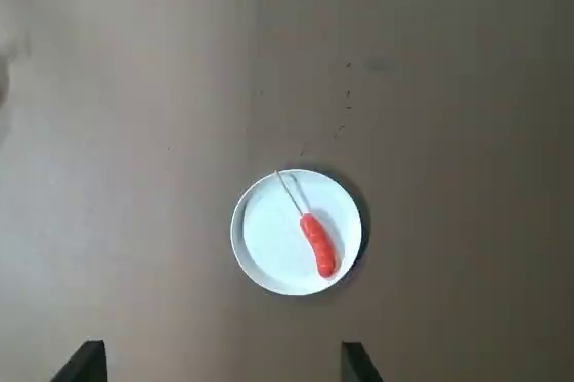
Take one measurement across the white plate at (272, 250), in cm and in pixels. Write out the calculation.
Physical size: about 18.3 cm
Opposite edges: (231, 231), (361, 231)
Apparent size = 361 - 231 = 130 px
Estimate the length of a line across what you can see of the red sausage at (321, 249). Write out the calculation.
Physical size: about 9.2 cm
Opposite edges: (308, 213), (331, 273)
Apparent size = sqrt((331 - 308)^2 + (273 - 213)^2) = 64 px
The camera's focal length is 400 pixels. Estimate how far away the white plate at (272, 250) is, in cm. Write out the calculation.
Depth = focal length * physical size / apparent size = 400 * 18.3 / 130 = 56.3 cm
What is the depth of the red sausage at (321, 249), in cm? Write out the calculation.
Depth = focal length * physical size / apparent size = 400 * 9.2 / 64 = 57.5 cm
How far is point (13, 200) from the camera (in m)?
0.604
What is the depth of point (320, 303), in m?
0.589
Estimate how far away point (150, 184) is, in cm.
58.1
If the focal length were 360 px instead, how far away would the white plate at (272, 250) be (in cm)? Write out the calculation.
Depth = focal length * physical size / apparent size = 360 * 18.3 / 130 = 50.7 cm
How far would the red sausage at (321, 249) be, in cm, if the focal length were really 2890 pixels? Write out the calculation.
Depth = focal length * physical size / apparent size = 2890 * 9.2 / 64 = 415.4 cm
